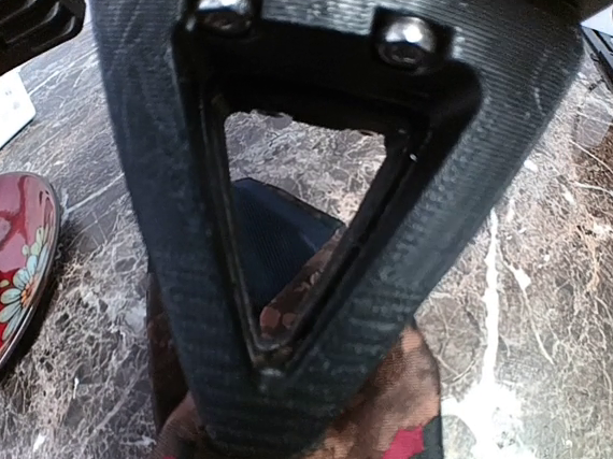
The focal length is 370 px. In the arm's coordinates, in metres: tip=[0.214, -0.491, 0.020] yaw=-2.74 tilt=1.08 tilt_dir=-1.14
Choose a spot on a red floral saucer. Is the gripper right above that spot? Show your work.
Red floral saucer: pixel (26, 218)
Going straight down, the gripper lands at: (309, 432)
Error right in the image ≈ -0.154 m
Error up in the image ≈ 0.097 m
Image right, in the arm's axes = (cos(yaw), sin(yaw)) = (cos(-2.74), sin(-2.74)) = (-0.920, -0.391)
Image up, in the arm's axes = (-sin(yaw), cos(yaw)) = (0.391, -0.920)
Move = error right × image right + error up × image up = -0.154 × (-0.920, -0.391) + 0.097 × (0.391, -0.920) = (0.180, -0.029) m
Goal = tip + move = (0.214, -0.491) + (0.180, -0.029) = (0.394, -0.520) m
Distance to move = √(0.180² + (-0.029)²) = 0.182 m
Lined up (within 0.02 m)? 0.182 ≥ 0.02, so no
